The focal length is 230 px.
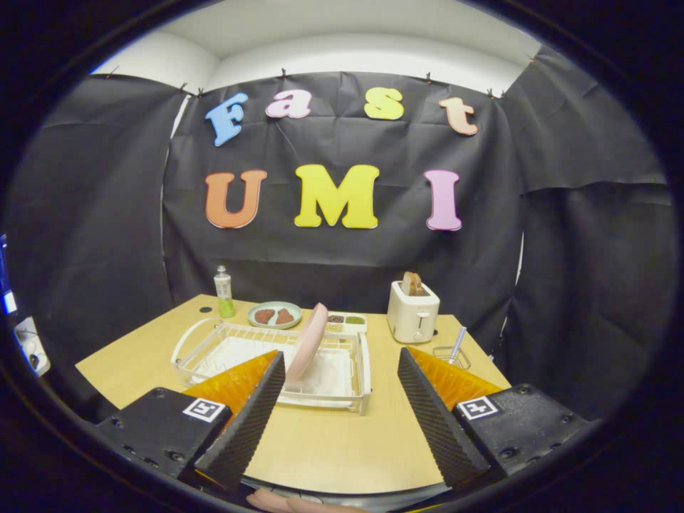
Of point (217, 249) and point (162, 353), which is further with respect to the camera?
point (217, 249)

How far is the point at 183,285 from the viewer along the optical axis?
1008 millimetres

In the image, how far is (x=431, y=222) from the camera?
0.919 meters

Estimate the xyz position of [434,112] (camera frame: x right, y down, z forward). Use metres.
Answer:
(0.456, -0.825, 0.849)

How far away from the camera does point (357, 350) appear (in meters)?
0.512

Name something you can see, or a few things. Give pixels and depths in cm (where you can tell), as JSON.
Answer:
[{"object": "white dish rack", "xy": [336, 381], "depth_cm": 44.9}, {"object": "small divided tray", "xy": [347, 323], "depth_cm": 76.3}, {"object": "small wire basket", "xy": [452, 354]}, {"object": "wooden table", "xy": [336, 442]}, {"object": "green bottle", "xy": [224, 292], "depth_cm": 74.7}, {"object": "pink plate", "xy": [306, 341]}]

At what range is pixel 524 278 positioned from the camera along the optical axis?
813mm

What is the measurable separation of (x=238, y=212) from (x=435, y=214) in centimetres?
87.1

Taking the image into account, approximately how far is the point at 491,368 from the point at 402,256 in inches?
24.54

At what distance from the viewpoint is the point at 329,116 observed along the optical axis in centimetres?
87.7

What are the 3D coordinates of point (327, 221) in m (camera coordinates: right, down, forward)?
(-0.061, -0.169, 0.950)

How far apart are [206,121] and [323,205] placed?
90.7cm

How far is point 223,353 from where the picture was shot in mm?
501

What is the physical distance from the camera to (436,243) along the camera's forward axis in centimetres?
93.1

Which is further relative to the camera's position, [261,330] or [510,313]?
[510,313]

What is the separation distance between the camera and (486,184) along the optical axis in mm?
871

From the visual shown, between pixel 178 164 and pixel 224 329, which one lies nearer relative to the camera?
pixel 224 329

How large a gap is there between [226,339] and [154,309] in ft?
2.466
